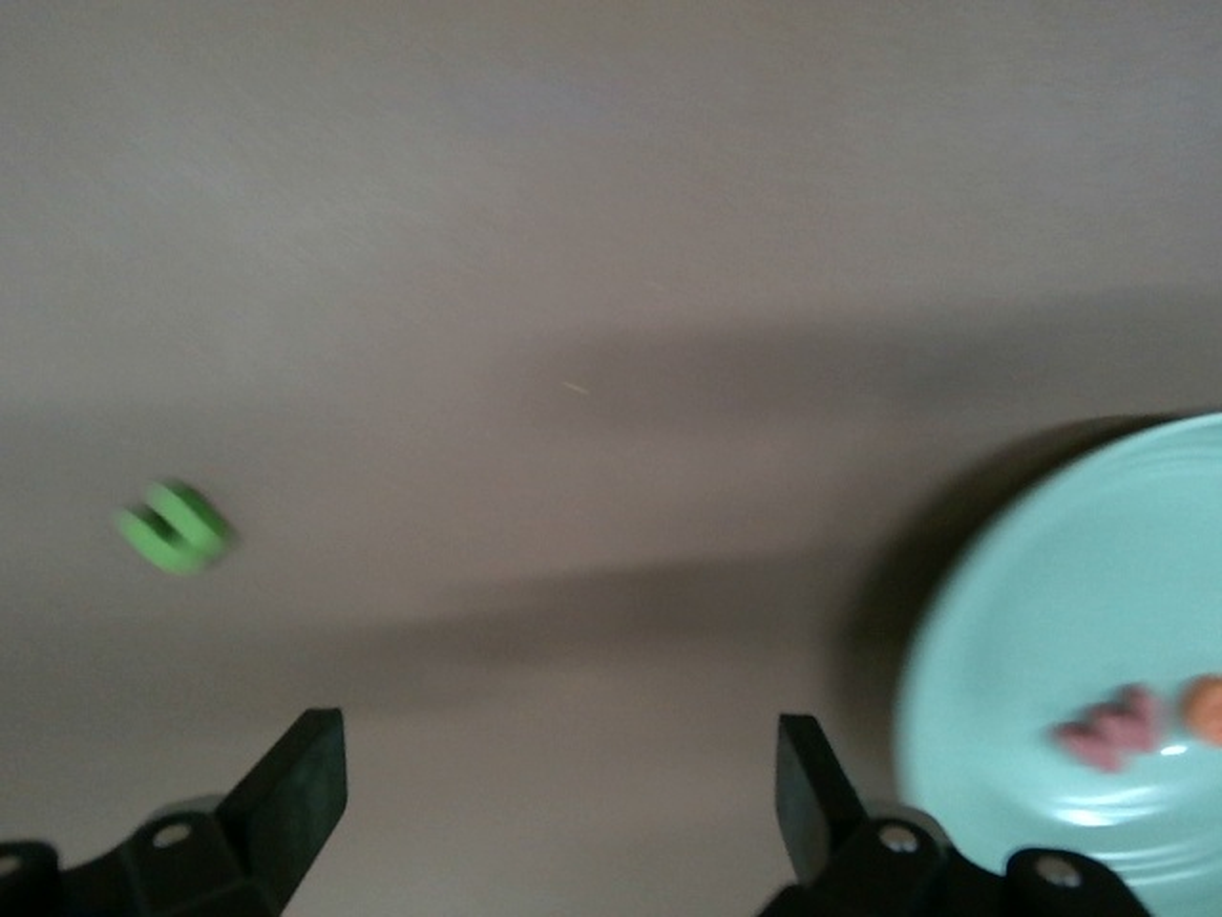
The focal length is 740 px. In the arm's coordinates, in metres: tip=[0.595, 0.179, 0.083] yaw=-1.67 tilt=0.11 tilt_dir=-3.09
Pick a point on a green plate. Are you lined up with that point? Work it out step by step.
Green plate: pixel (1070, 631)
Where the gripper would land: (576, 582)
Offset right in the picture ≈ 0.169 m
Offset up in the picture ≈ -0.019 m
Picture right, in the arm's axes = (cos(yaw), sin(yaw)) = (cos(-1.67), sin(-1.67)) = (-0.099, -0.995)
Picture up, in the arm's axes = (-sin(yaw), cos(yaw)) = (0.995, -0.099)
Move = offset right · picture right + offset up · picture up = 0.169 · (-0.099, -0.995) + (-0.019) · (0.995, -0.099) = (-0.036, -0.166) m
New position = tip + move = (0.595, 0.179) + (-0.036, -0.166) = (0.559, 0.013) m
Length of the move = √((-0.036)² + (-0.166)²) = 0.170 m
Lined up (within 0.02 m)? 0.170 ≥ 0.02, so no
